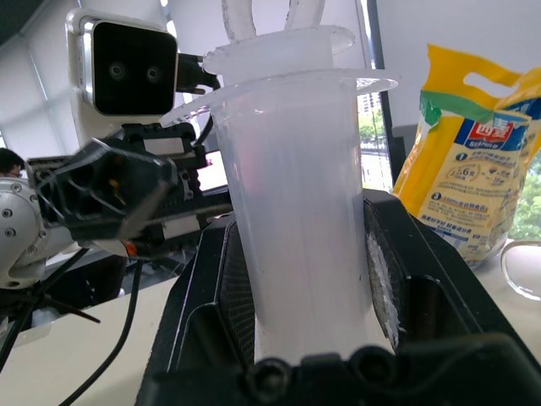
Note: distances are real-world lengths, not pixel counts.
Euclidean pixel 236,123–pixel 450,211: 32.2 cm
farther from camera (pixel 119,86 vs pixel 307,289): pixel 119,86
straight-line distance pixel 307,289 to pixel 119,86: 12.8 cm
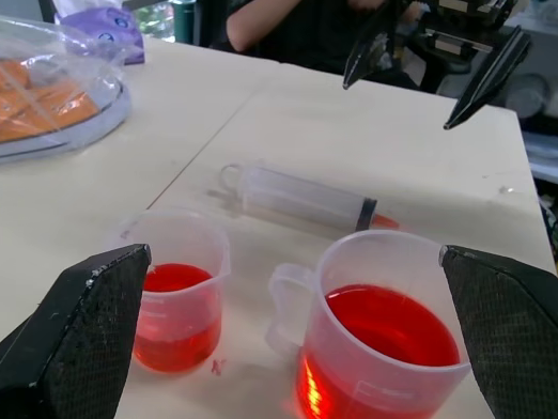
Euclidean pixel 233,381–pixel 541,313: 22.5 cm
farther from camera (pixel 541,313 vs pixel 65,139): pixel 65,139
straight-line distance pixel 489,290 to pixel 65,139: 47.4 cm
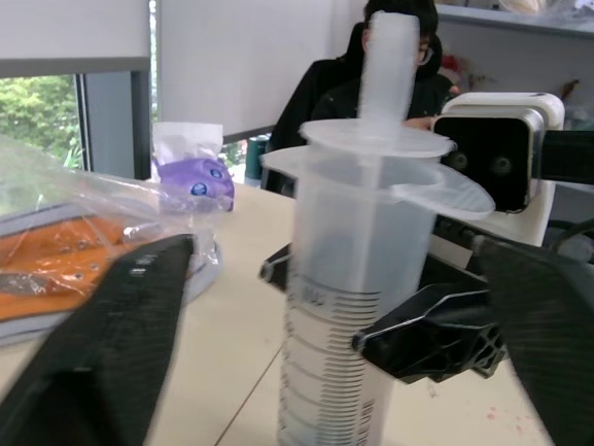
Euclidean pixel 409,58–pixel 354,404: 12.2 cm
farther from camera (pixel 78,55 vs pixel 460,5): pixel 460,5
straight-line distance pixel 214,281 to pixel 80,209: 16.3 cm
